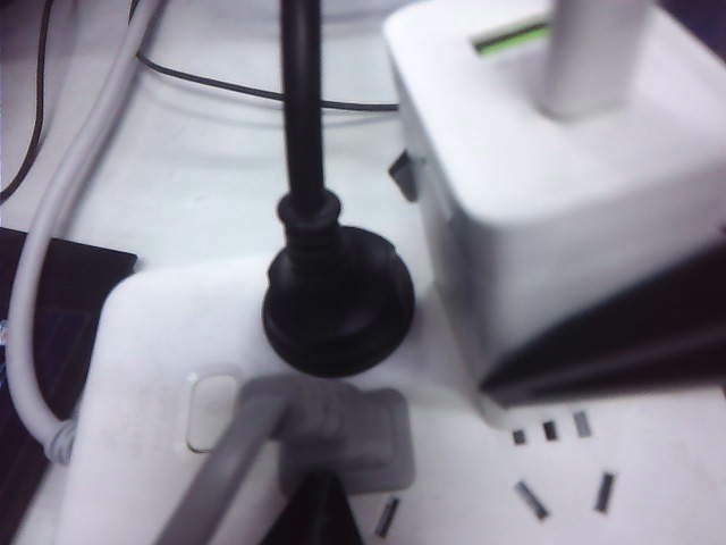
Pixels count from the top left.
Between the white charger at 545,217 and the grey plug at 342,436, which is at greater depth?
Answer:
the grey plug
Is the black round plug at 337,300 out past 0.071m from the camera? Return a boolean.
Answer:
true
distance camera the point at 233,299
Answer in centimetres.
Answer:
13.3cm
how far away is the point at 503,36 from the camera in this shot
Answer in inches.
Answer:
2.5in
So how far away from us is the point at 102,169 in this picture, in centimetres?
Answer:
21.7cm
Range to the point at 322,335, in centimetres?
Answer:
10.6cm
